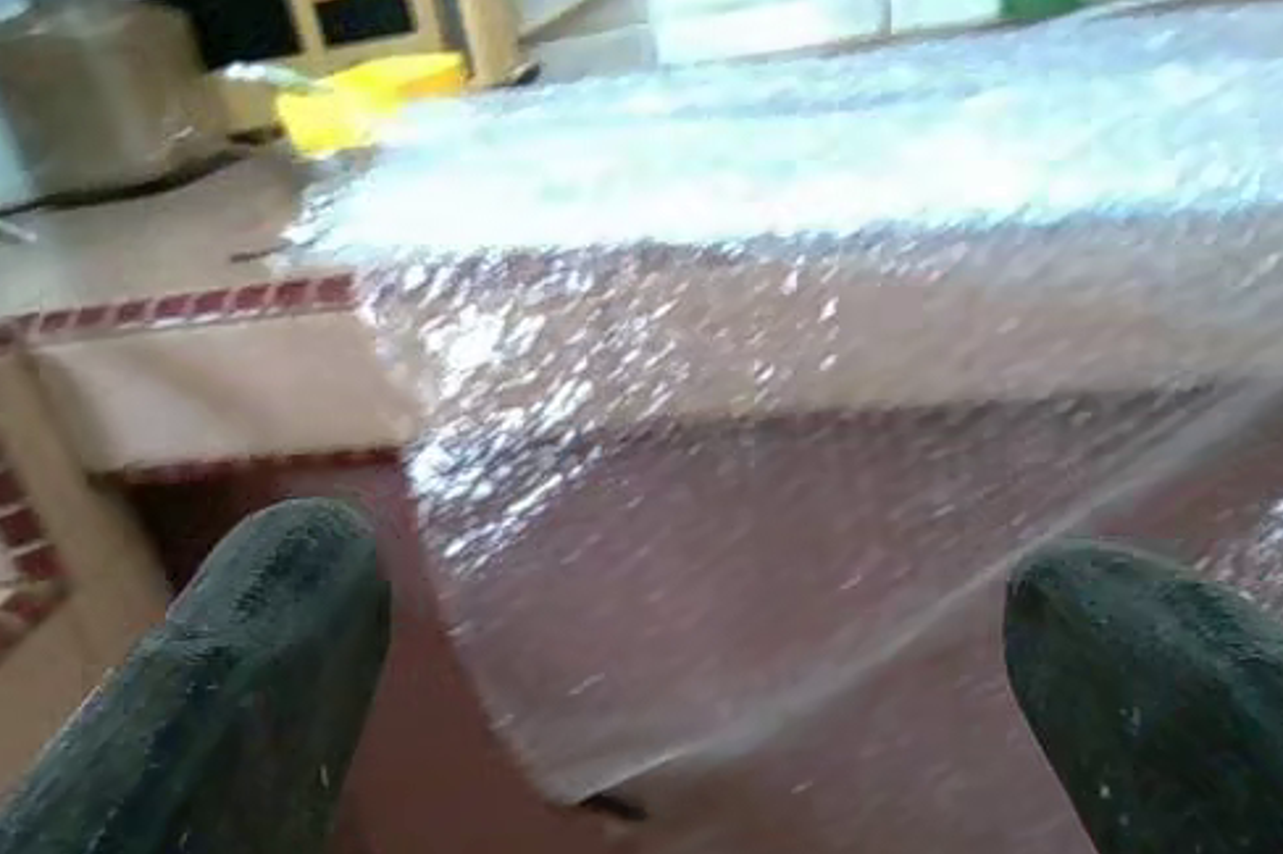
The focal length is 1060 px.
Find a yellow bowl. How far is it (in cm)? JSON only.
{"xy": [332, 119], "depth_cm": 55.2}
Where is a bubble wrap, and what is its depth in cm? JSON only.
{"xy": [771, 342], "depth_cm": 40.0}
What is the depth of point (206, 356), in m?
0.460
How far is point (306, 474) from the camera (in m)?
0.507
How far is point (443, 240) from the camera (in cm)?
41.6
